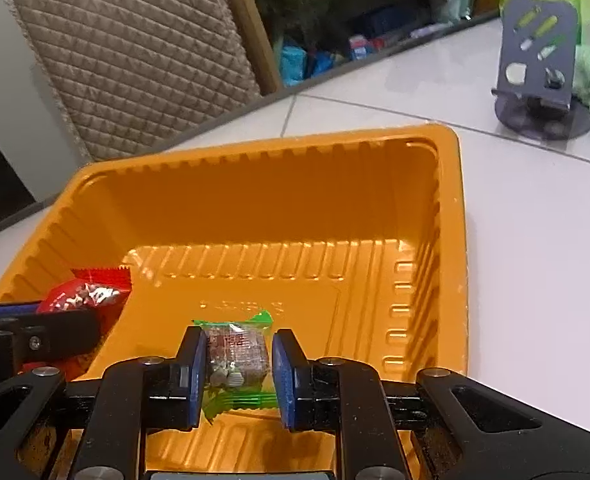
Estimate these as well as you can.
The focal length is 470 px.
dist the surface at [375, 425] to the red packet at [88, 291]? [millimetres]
Straight line: 157 mm.

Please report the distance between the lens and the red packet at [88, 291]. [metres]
I'd say 0.193 m.

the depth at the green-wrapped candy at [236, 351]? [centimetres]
Roughly 12.9 cm.

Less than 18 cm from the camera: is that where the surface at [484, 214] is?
no

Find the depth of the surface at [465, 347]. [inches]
Looks like 6.5 in.

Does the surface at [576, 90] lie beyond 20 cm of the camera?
yes

